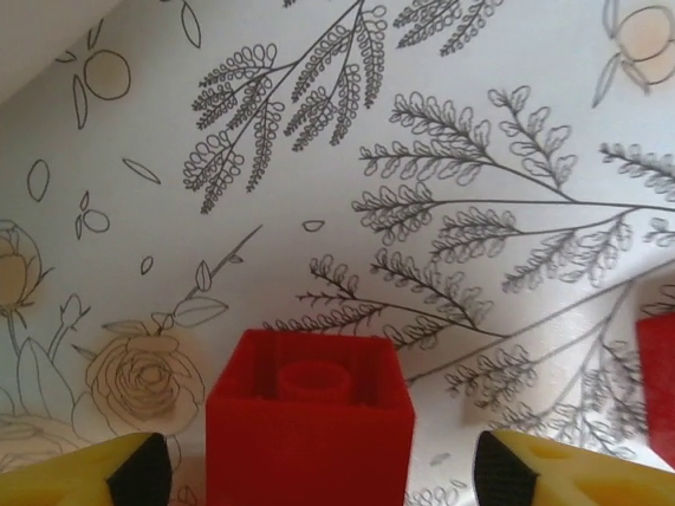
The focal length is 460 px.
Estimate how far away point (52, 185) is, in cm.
9.3
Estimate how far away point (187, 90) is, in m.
0.088
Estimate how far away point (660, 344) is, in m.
0.089
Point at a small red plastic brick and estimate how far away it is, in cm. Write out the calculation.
Pixel: (309, 436)
Edge pixels: (206, 448), (410, 448)
Apparent size = 410 - 206 = 204 px
Actual size ≈ 3.1 cm
Depth = focal length · actual size / apparent size = 460 · 3.1 / 204 = 7.0 cm
